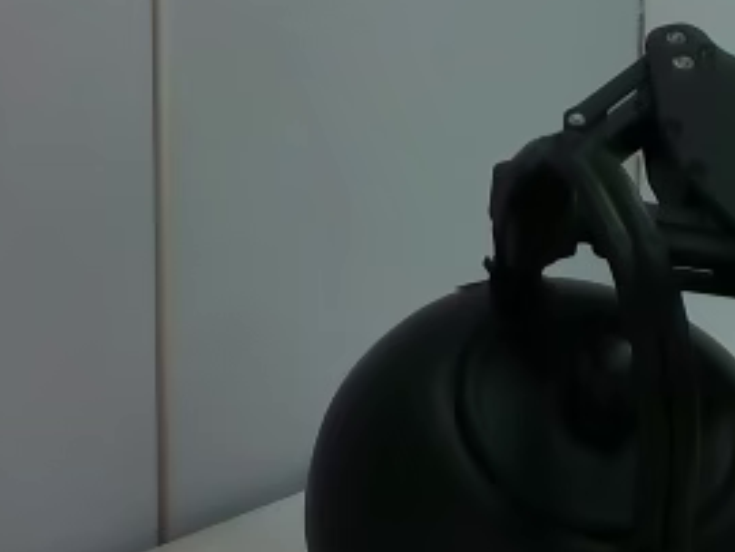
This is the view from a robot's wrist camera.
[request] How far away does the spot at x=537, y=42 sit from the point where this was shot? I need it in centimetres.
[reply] 85.6
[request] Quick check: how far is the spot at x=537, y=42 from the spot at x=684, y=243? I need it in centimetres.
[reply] 46.5
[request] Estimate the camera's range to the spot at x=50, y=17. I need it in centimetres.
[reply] 59.0
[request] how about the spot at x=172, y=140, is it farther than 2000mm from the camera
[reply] No.
